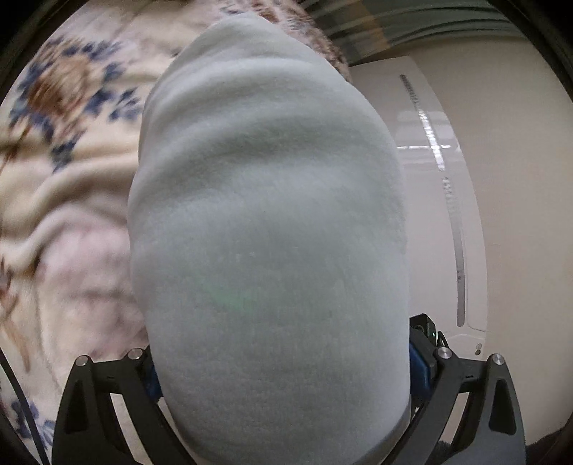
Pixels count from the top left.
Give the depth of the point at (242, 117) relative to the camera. About 56 millimeters from the camera.
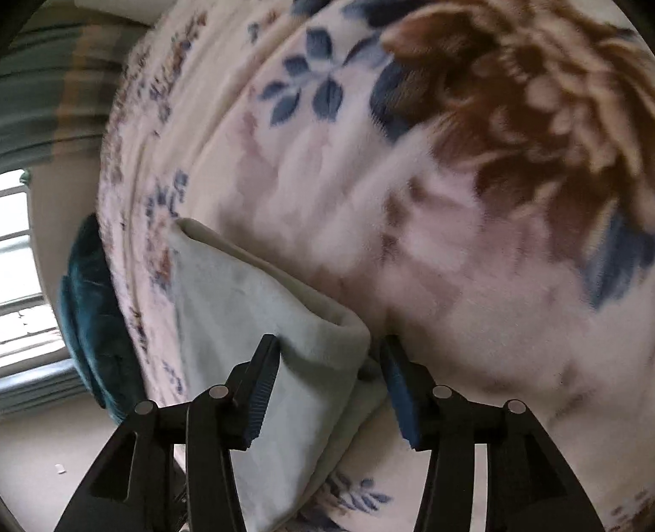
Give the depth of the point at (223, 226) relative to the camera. About 181 millimeters from the camera.
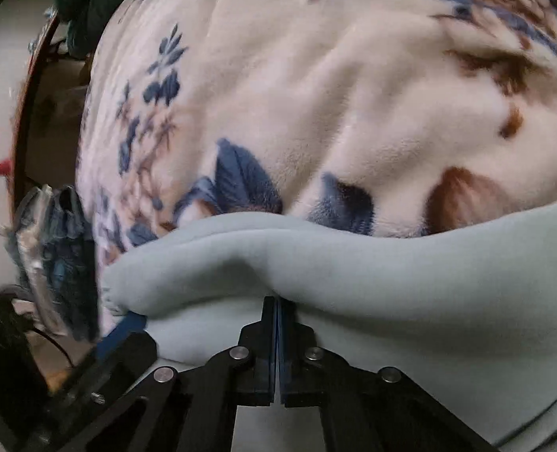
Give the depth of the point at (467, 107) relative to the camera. About 75 millimeters from the camera.
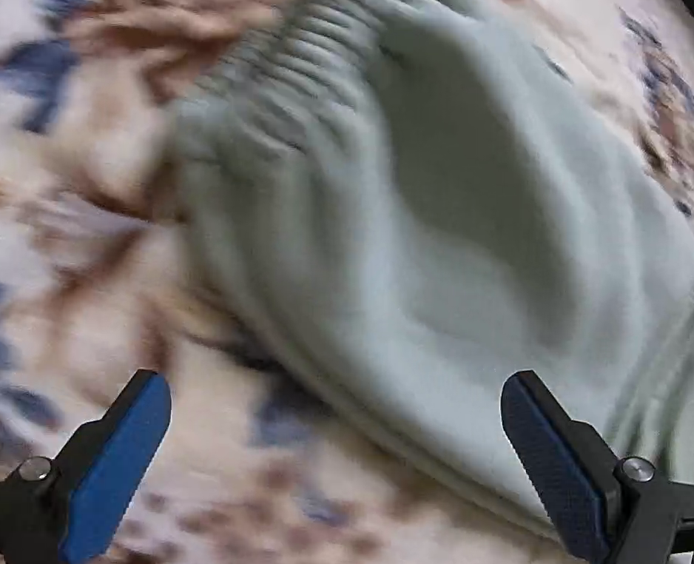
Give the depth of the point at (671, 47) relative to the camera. About 360 millimeters from the camera.
